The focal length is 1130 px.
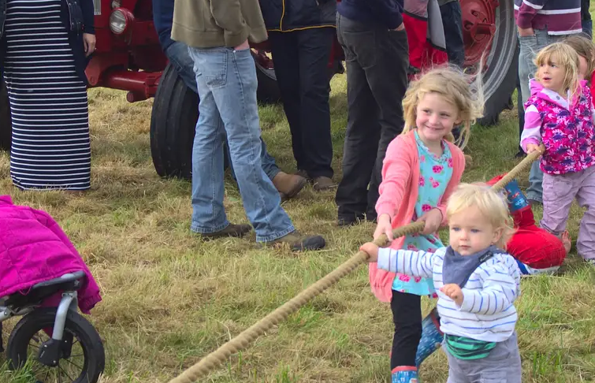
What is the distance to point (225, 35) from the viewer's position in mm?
5690

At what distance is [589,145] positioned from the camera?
535 centimetres

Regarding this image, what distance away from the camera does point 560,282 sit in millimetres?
5293

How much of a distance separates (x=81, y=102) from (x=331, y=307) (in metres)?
2.48

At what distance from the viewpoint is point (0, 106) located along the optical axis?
7.78 metres

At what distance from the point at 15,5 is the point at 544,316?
3584mm

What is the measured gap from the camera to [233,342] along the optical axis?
3.16 m

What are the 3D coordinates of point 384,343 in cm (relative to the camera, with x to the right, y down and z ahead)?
(37, 63, 471)

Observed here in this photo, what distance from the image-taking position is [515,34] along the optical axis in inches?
345

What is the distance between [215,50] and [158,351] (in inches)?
71.5

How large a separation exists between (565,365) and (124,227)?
2827 millimetres

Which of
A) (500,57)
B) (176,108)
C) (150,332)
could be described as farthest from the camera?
(500,57)

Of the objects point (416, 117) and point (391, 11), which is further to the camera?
point (391, 11)

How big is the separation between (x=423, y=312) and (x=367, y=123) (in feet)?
4.57

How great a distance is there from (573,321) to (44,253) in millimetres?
2240

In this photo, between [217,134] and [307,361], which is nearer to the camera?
[307,361]

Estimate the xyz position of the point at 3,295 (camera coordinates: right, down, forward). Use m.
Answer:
(-1.03, 0.37, 4.02)

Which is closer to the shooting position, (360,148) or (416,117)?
(416,117)

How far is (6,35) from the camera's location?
6662 mm

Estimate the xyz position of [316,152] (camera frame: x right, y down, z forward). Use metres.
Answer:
(0.12, -0.24, 7.06)

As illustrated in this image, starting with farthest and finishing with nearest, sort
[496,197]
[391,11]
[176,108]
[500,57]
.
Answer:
1. [500,57]
2. [176,108]
3. [391,11]
4. [496,197]

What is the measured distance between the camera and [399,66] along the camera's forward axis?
19.8 feet

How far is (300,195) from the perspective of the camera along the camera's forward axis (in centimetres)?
692
